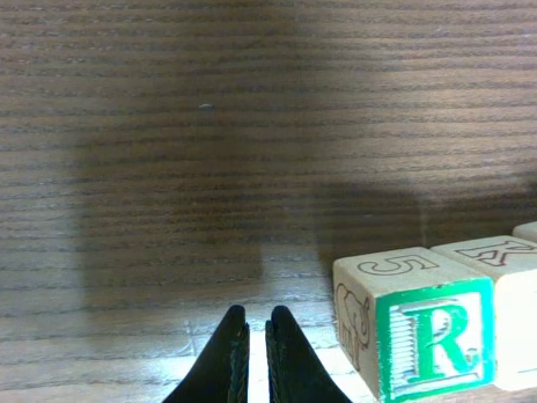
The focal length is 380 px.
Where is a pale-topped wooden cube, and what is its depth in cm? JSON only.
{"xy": [412, 299], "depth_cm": 8.6}
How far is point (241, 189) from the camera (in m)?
0.11
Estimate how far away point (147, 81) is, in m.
0.10
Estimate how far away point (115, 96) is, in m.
0.10
